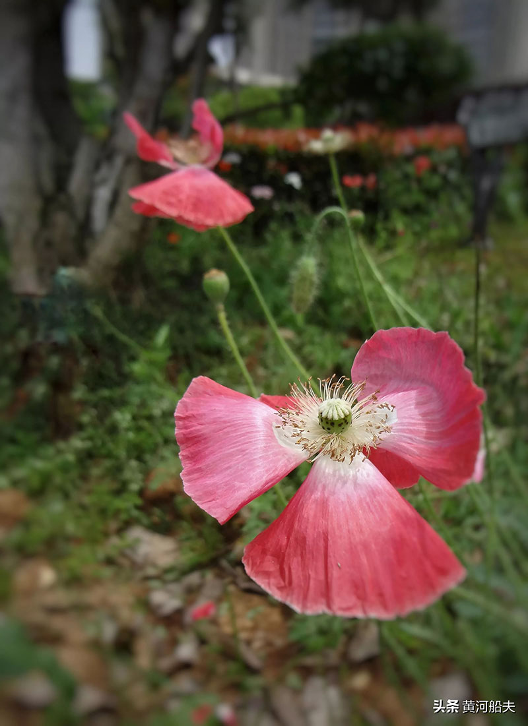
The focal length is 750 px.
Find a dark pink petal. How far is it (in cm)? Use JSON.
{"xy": [352, 548], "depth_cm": 15.7}
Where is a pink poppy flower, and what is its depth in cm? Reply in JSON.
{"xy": [345, 475], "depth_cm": 17.0}
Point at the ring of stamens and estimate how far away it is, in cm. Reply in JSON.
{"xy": [335, 419], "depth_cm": 16.8}
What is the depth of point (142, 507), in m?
0.25
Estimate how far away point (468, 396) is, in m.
0.15
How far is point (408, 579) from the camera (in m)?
0.15
